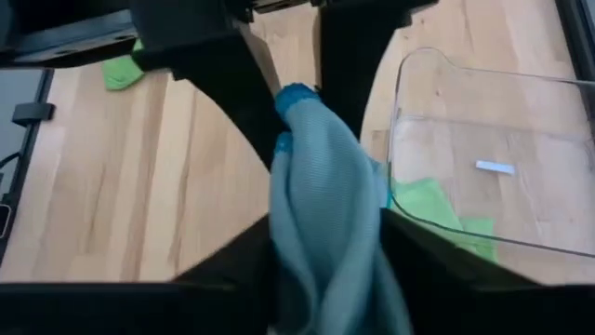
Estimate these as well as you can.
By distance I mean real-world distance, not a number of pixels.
The straight-line distance between pixel (x=563, y=144) and pixel (x=286, y=74) is 35.0 cm.
Pixel (x=296, y=19) and pixel (x=421, y=101) sit about 21.6 cm from each other.
The camera sees pixel (x=421, y=101) at a depth of 38.4 cm.
